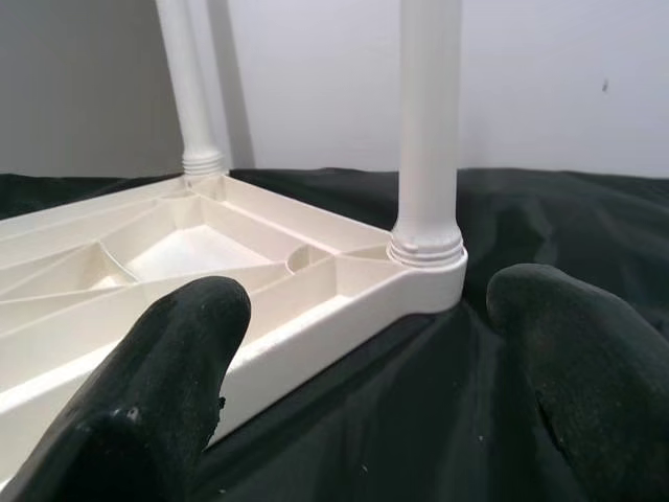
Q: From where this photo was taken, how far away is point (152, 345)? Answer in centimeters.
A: about 6.7 centimeters
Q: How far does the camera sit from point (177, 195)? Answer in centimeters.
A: about 48.7 centimeters
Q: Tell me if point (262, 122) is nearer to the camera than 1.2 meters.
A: yes
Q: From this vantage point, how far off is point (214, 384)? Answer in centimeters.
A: about 7.9 centimeters
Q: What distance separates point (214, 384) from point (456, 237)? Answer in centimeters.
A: about 22.4 centimeters
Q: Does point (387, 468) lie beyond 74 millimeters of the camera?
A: yes
